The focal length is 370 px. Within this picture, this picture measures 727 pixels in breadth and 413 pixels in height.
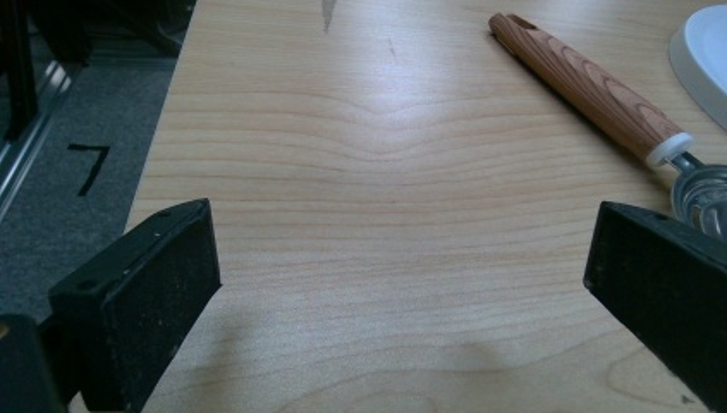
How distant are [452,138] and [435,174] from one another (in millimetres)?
24

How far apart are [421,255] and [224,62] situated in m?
0.130

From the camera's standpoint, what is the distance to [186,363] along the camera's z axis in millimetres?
99

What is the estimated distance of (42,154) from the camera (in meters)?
1.025

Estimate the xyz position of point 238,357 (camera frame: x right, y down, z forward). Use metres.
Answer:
(-0.034, 0.041, 0.102)

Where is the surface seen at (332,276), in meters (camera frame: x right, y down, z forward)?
(-0.010, 0.022, 0.119)

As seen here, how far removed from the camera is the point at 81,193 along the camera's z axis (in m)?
0.966

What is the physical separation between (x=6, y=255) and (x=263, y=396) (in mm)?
1094

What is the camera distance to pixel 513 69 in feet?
0.663

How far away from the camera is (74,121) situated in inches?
43.54

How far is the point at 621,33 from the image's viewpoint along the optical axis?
245 millimetres

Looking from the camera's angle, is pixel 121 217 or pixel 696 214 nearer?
pixel 696 214

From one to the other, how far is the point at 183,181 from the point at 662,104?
9.53 inches

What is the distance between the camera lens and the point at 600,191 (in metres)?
0.155

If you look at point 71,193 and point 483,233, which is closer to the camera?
point 483,233

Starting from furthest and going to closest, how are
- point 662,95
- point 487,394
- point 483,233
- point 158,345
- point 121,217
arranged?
1. point 121,217
2. point 662,95
3. point 483,233
4. point 487,394
5. point 158,345

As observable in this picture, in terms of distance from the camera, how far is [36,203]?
0.935 m

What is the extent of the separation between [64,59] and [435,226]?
1.589 m

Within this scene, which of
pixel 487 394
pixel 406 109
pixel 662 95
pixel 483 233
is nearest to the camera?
pixel 487 394

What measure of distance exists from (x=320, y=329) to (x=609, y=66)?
226 mm

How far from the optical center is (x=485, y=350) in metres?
0.111

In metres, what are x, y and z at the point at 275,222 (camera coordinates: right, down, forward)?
(-0.030, 0.006, 0.128)

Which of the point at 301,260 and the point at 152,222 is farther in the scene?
the point at 301,260
